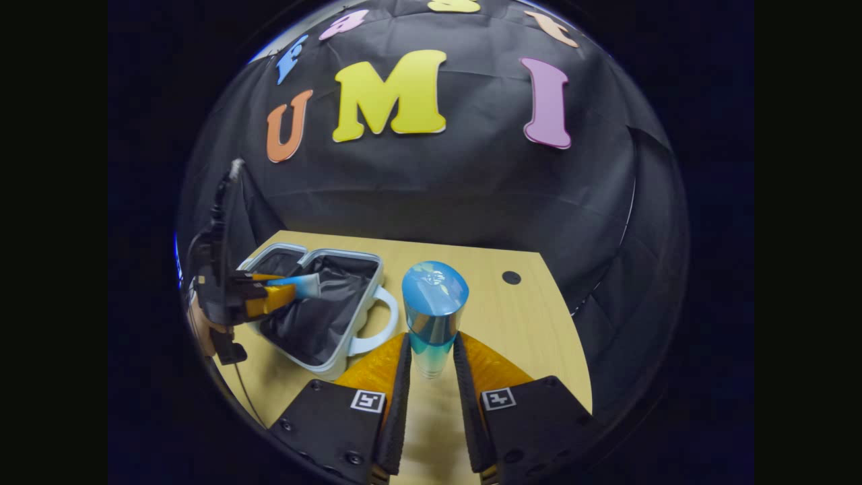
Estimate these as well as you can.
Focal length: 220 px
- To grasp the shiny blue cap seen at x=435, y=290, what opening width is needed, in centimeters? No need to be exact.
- 3 cm
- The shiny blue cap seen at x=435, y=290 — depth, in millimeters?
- 99 mm
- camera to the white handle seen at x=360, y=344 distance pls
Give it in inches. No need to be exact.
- 14 in
